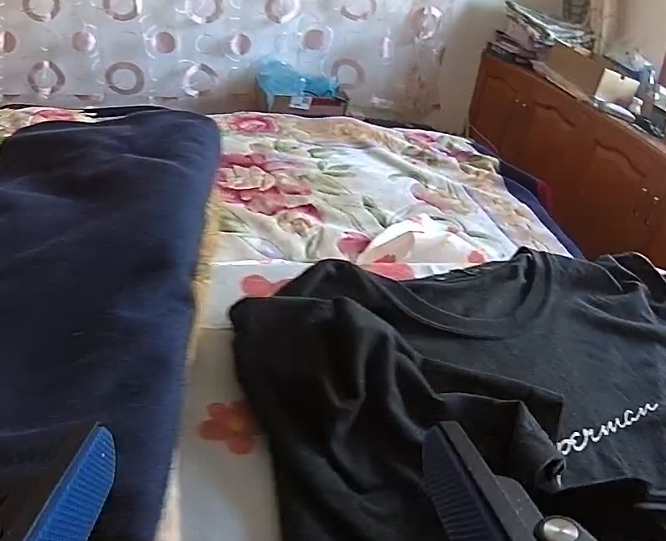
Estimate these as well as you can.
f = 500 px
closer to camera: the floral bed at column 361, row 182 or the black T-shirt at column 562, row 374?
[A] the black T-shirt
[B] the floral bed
[A] the black T-shirt

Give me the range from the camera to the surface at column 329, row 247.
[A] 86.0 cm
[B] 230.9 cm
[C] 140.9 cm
[A] 86.0 cm

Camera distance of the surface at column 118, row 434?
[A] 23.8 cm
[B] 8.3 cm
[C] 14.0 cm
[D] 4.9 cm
[C] 14.0 cm

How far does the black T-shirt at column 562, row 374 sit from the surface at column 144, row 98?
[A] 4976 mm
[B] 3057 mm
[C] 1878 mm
[C] 1878 mm

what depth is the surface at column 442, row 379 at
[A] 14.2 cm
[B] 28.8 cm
[B] 28.8 cm

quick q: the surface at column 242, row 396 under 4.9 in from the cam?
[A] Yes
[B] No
[B] No

